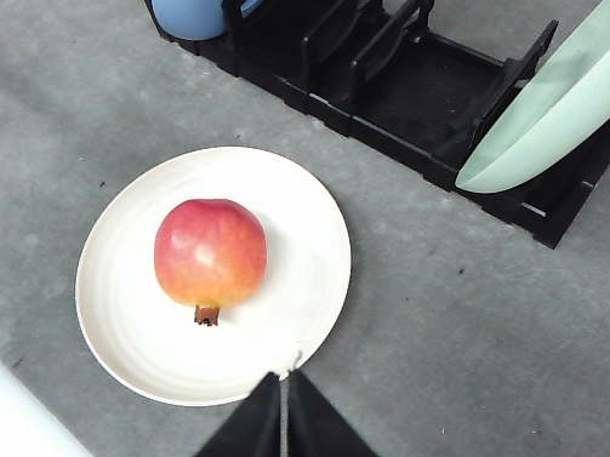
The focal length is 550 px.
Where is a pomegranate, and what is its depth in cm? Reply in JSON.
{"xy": [211, 241], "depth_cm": 36.2}
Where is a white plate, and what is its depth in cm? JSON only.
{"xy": [143, 337], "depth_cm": 39.8}
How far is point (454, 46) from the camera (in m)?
0.457
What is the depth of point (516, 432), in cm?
34.1
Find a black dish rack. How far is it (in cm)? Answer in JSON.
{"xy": [397, 86], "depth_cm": 46.0}
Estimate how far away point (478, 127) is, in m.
0.379
